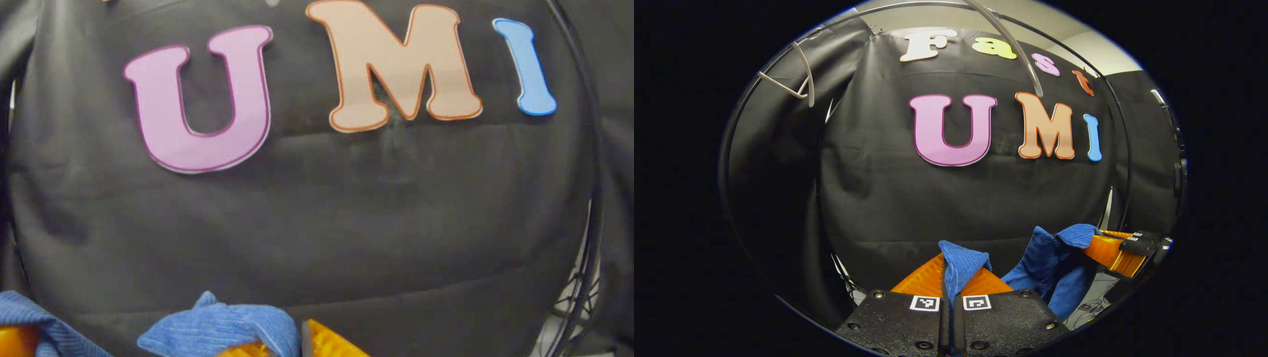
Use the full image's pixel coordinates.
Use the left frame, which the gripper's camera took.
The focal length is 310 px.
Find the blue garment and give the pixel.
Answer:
(217, 330)

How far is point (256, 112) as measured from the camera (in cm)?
49.2

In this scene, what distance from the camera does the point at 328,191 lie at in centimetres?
49.9

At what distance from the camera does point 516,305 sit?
551 millimetres

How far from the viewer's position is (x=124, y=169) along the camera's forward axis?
458 millimetres

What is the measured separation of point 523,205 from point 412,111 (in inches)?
13.43

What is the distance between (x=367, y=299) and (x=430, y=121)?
38.5 cm

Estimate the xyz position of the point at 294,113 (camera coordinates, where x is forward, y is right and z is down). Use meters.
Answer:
(0.496, -0.036, -0.125)

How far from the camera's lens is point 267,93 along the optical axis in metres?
0.492

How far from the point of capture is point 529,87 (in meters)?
0.540

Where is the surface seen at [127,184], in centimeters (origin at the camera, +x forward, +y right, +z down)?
(45.6, -33.4, 0.5)

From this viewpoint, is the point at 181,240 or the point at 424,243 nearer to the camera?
the point at 181,240

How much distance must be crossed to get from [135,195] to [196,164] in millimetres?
129

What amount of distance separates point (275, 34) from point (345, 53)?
0.429ft

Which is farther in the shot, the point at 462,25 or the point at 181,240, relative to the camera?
the point at 462,25

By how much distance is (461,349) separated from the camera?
1.753ft

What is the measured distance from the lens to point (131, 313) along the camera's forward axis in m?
0.421
